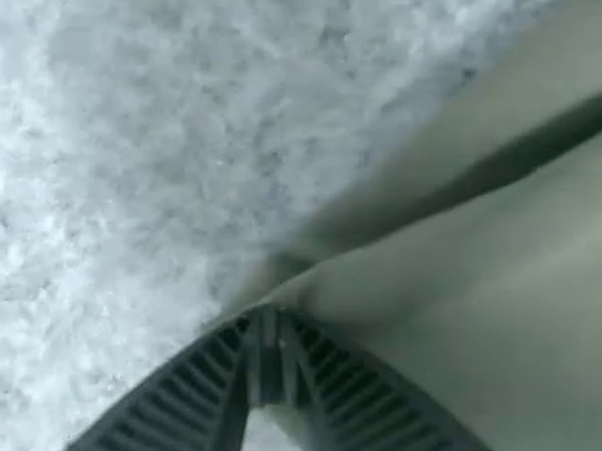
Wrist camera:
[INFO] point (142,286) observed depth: 14.0 cm.
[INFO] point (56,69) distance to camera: 13.0 cm.
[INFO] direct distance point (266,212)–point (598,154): 6.5 cm.
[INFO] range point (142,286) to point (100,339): 1.6 cm.
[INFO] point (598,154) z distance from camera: 11.2 cm.
